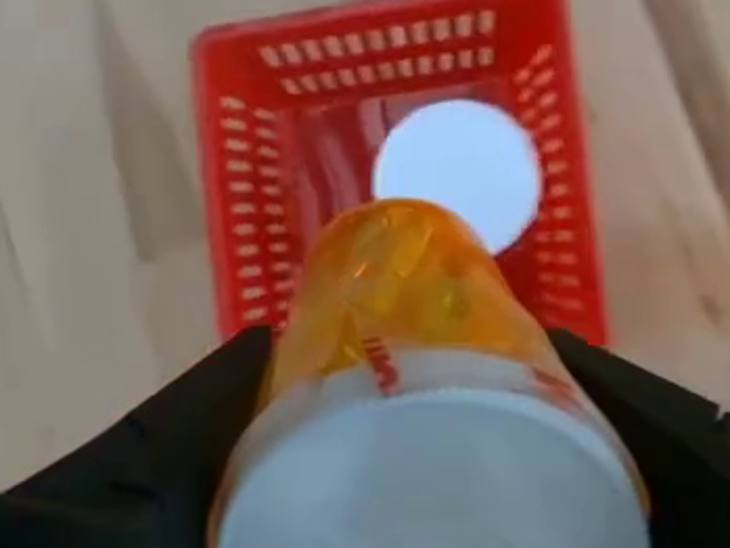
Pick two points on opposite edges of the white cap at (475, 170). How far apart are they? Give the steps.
True size: about 4.4 cm
Endpoints: (391, 131), (539, 200)
Size in the image = sqrt((539 - 391)^2 + (200 - 131)^2) = 163 px
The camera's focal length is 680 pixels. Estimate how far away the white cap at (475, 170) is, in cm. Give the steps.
Depth = focal length * true size / size in the image = 680 * 4.4 / 163 = 18.4 cm
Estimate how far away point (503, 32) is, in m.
0.208
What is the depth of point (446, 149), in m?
0.186
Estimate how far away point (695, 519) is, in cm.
6.6
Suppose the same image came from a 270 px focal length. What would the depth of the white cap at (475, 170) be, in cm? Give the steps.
Depth = focal length * true size / size in the image = 270 * 4.4 / 163 = 7.3 cm
